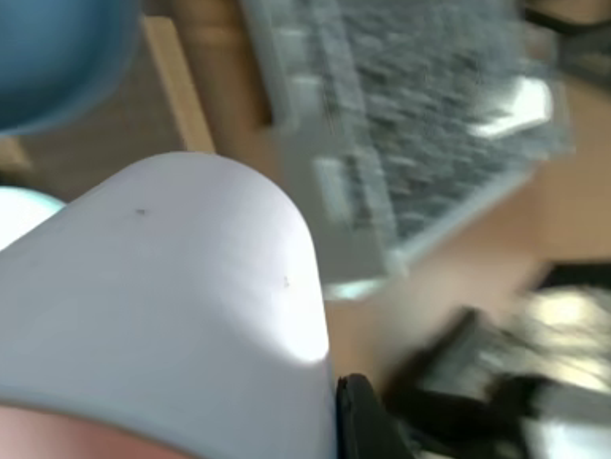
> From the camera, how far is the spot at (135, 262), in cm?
Looks like 7.9 centimeters.
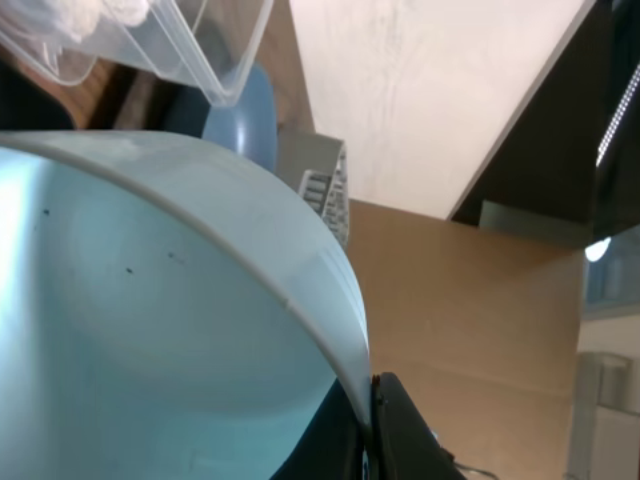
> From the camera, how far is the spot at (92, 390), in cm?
Looks like 13.9 centimeters.
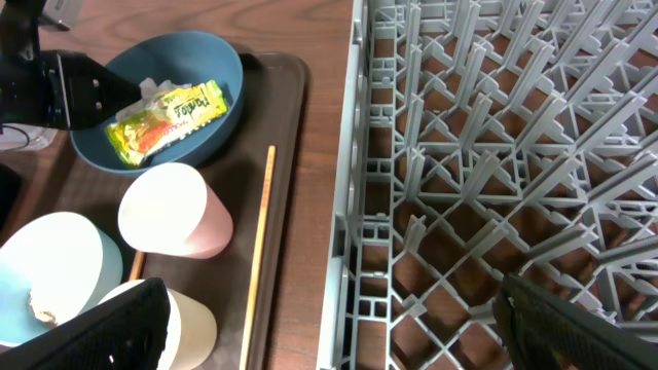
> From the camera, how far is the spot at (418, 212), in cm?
Looks like 31.6 centimeters.
